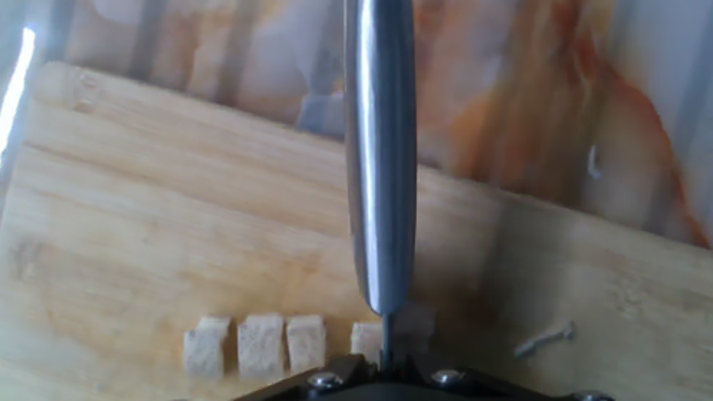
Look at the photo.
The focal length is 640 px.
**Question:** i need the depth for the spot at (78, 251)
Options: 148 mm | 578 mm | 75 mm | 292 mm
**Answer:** 292 mm

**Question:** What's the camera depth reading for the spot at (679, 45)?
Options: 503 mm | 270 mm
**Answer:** 270 mm

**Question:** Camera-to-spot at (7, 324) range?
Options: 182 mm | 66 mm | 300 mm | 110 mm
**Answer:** 300 mm

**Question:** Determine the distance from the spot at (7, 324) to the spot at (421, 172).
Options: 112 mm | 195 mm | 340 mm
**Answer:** 195 mm

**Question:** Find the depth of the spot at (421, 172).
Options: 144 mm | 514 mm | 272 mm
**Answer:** 272 mm

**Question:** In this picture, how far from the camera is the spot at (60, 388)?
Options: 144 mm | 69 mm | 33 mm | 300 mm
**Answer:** 300 mm

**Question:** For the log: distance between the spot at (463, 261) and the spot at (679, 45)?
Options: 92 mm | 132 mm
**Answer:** 132 mm

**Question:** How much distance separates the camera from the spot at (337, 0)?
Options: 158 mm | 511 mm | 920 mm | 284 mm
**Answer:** 284 mm

